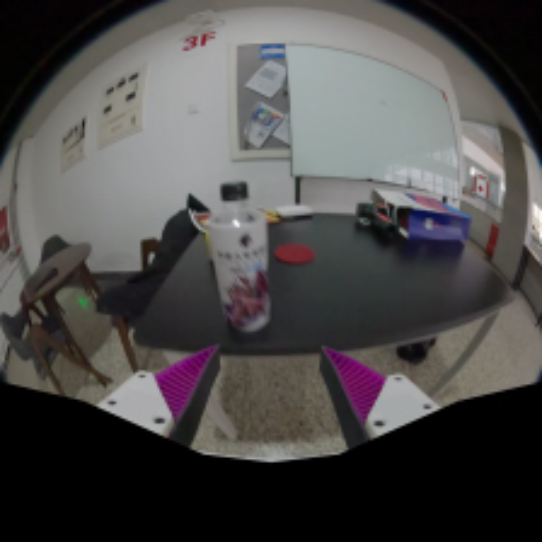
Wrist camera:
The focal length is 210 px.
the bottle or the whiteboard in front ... bottle
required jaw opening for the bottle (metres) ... 0.061
